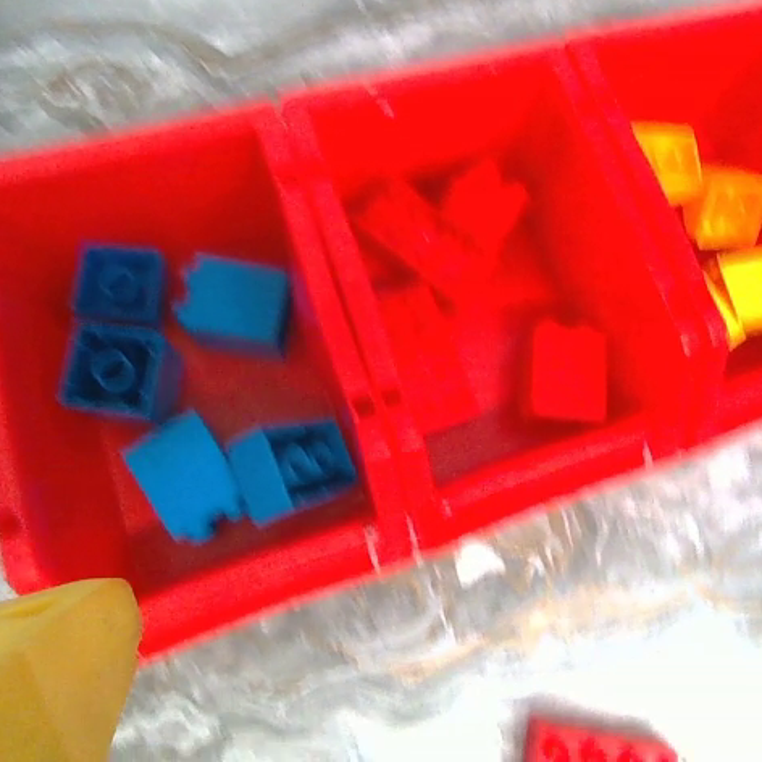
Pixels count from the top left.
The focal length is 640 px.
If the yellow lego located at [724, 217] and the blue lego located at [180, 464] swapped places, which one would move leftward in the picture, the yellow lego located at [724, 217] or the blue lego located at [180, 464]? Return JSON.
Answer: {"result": "the yellow lego"}
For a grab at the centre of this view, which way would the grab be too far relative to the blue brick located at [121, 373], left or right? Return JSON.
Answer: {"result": "right"}
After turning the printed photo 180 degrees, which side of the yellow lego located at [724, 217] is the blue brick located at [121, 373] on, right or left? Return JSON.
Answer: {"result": "right"}
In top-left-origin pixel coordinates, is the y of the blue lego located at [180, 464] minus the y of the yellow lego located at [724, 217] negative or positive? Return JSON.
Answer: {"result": "positive"}
